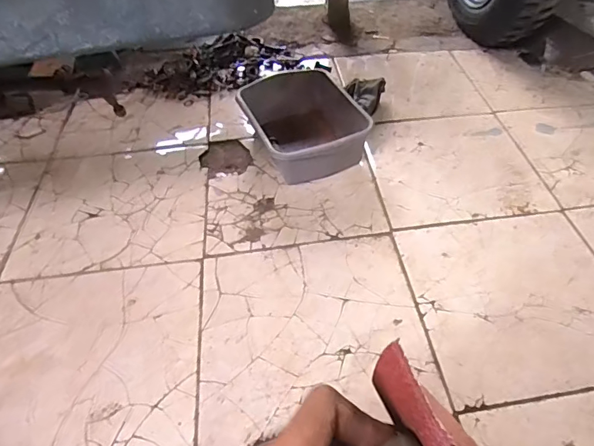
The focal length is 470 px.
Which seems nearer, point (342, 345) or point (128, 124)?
point (342, 345)

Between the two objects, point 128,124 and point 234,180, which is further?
point 128,124

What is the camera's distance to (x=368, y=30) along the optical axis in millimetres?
1667

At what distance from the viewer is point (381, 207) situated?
104.8 cm

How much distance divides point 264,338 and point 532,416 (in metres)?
0.462

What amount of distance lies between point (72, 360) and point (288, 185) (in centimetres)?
57.2

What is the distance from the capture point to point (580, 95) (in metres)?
1.340

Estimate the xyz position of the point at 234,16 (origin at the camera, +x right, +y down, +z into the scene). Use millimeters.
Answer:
(-75, -248, 570)

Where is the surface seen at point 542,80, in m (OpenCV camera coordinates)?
(0.769, -0.446, 1.404)

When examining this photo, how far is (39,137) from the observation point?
4.436 ft

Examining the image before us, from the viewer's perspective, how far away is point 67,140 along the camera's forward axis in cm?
133.8

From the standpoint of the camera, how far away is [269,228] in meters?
1.045

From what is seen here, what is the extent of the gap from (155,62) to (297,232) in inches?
35.85

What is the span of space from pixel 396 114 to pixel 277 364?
804 millimetres

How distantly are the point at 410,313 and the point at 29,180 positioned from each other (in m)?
0.977

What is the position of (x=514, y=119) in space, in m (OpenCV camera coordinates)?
(0.607, -0.289, 1.253)

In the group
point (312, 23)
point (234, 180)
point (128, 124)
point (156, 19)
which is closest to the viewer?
point (156, 19)

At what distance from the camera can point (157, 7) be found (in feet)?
1.766

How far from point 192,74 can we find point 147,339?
2.978 ft

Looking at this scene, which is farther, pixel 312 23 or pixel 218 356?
pixel 312 23

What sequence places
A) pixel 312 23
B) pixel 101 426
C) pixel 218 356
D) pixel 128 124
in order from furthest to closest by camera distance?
pixel 312 23 → pixel 128 124 → pixel 218 356 → pixel 101 426

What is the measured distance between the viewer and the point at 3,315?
924 mm

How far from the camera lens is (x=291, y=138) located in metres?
1.278
